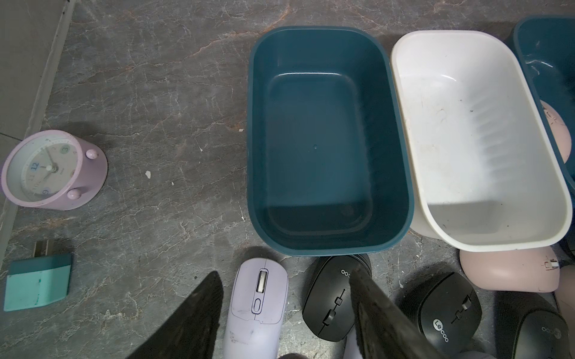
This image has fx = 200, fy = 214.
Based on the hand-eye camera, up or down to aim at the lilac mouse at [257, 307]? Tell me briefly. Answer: Move the hand down.
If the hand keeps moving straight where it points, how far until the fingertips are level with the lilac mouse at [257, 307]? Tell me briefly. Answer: 5.8 centimetres from the fingertips.
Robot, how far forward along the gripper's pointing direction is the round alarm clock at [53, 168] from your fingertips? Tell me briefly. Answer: 14.5 centimetres.
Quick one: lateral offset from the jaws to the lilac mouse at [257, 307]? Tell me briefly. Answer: I'd say 3.0 centimetres left.
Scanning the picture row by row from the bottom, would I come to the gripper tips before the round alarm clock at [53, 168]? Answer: Yes.
